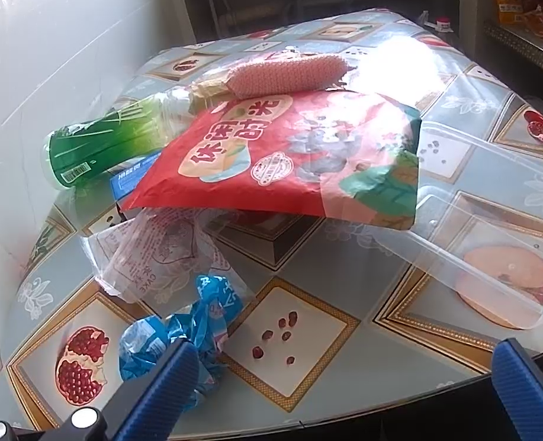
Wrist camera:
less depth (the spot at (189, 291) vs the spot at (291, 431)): the spot at (291, 431)
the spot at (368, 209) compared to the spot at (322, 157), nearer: the spot at (368, 209)
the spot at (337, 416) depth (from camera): 15.9 cm
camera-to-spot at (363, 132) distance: 21.5 cm
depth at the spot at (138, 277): 24.0 cm
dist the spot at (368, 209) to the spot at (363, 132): 6.2 cm
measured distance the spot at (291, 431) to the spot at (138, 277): 14.5 cm
